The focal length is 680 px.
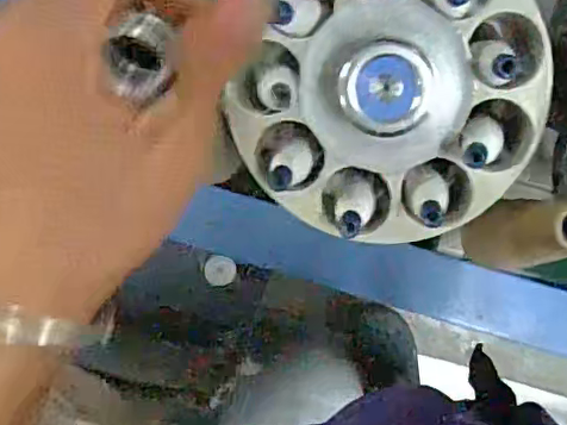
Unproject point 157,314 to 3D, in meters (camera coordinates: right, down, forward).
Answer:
(-0.193, 0.158, 1.077)

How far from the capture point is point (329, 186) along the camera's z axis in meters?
0.558

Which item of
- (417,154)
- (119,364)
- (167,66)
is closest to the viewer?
(167,66)

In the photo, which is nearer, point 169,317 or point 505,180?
point 505,180

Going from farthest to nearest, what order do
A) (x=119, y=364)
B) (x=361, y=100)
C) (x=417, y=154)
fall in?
1. (x=119, y=364)
2. (x=417, y=154)
3. (x=361, y=100)

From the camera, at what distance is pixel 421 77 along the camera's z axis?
0.479 m

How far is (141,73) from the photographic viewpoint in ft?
0.682

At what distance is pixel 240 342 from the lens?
3.727 ft

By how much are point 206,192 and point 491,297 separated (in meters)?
0.487

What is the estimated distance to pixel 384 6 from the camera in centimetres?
50.0

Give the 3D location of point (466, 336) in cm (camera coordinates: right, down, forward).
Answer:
(36.2, 24.5, 132.1)

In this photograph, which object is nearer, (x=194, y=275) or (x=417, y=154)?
(x=417, y=154)

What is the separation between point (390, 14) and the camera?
503 millimetres

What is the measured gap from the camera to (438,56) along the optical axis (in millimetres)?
512

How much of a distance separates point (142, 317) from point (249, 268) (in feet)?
0.614

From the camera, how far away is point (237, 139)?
55.5 cm

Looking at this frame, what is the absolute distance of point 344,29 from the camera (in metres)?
0.513

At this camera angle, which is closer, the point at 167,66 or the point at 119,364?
the point at 167,66

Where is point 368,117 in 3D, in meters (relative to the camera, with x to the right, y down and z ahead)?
(0.061, -0.068, 0.483)

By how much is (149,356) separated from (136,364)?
2.3cm

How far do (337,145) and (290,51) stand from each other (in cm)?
8.3

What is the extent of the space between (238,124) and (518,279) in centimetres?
70.1

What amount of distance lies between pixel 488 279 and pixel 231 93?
670 millimetres
